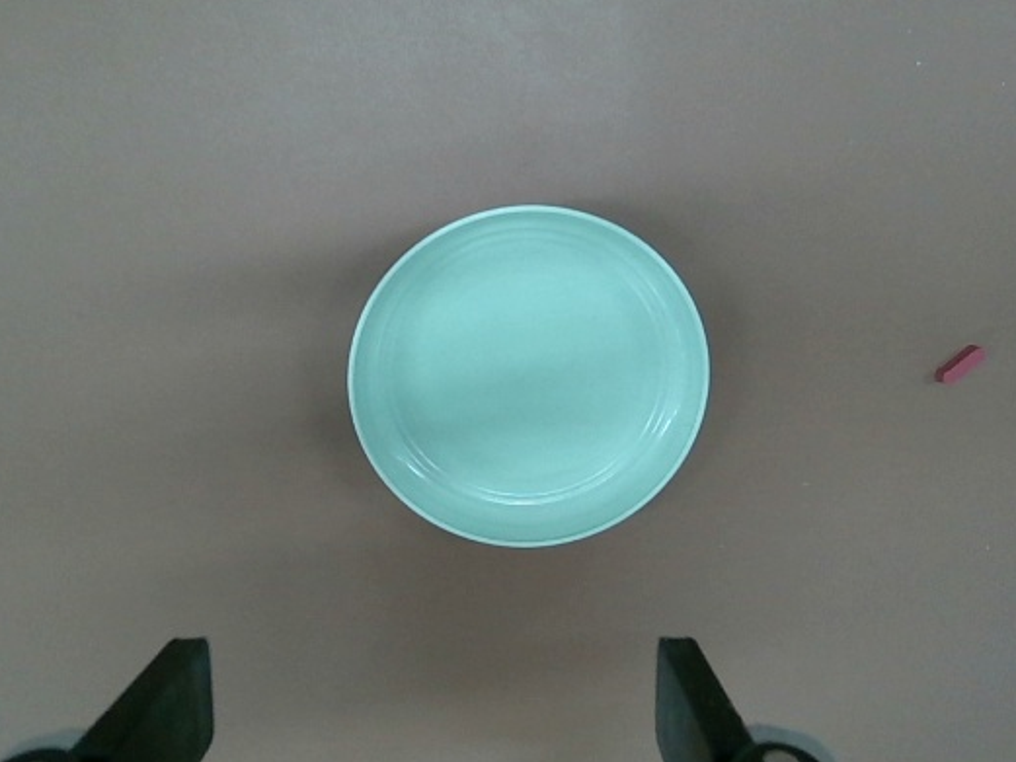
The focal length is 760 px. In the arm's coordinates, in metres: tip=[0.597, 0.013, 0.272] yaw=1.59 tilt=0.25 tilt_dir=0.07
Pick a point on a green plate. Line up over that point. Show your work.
Green plate: at (527, 365)
Going straight down, the gripper lands at: (458, 320)
Error right in the image ~ 0.039 m
Error up in the image ~ -0.028 m
Image right, in the arm's axes = (cos(yaw), sin(yaw)) = (cos(1.59), sin(1.59)) = (-0.019, 1.000)
Image up, in the arm's axes = (-sin(yaw), cos(yaw)) = (-1.000, -0.019)
Move = error right * image right + error up * image up = 0.039 * (-0.019, 1.000) + (-0.028) * (-1.000, -0.019) = (0.027, 0.040) m
Target = tip + move = (0.597, 0.013) + (0.027, 0.040) = (0.624, 0.053) m
Length of the move = sqrt(0.027**2 + 0.040**2) = 0.048 m
Lined up before moving (within 0.02 m)? 0.048 >= 0.02, so no
